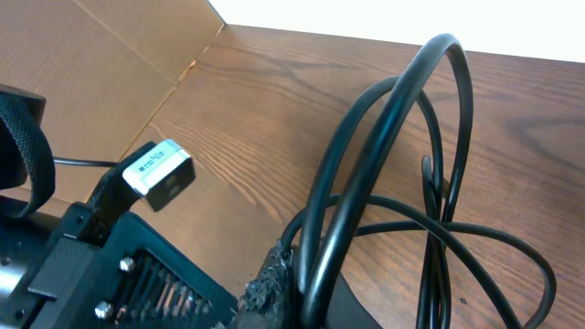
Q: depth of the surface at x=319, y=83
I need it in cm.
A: Approx. 53.0 cm.
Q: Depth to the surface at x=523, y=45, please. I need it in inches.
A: Approx. 14.5 in.
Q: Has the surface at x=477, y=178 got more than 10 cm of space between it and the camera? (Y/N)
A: Y.
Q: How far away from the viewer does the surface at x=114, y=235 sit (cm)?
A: Approx. 14.5 cm.
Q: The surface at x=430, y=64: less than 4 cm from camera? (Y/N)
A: N.
